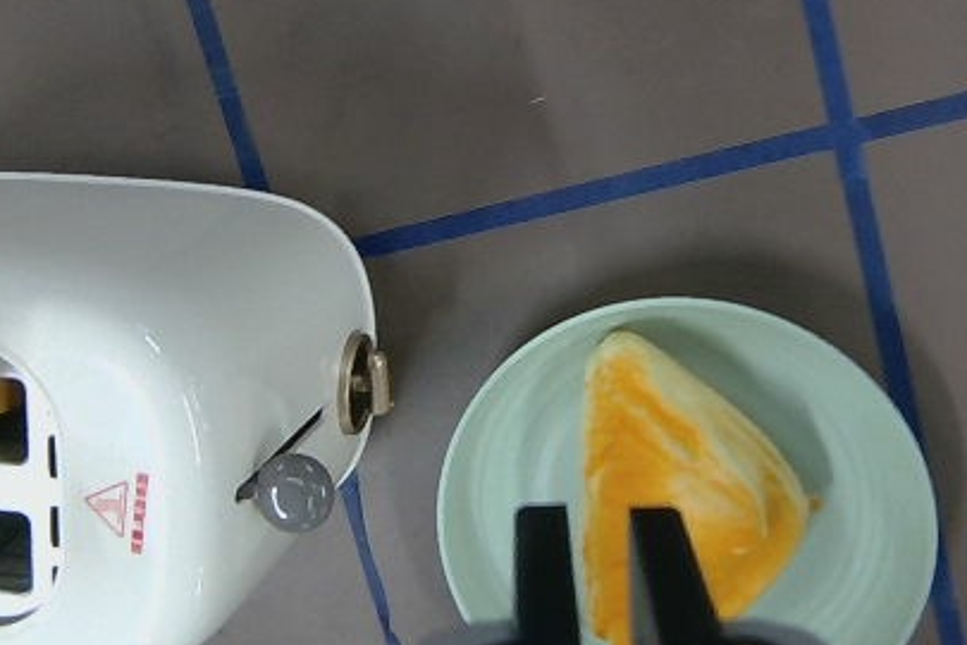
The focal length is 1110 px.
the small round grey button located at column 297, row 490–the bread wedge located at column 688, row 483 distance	16 centimeters.
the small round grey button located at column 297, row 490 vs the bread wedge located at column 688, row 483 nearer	The small round grey button.
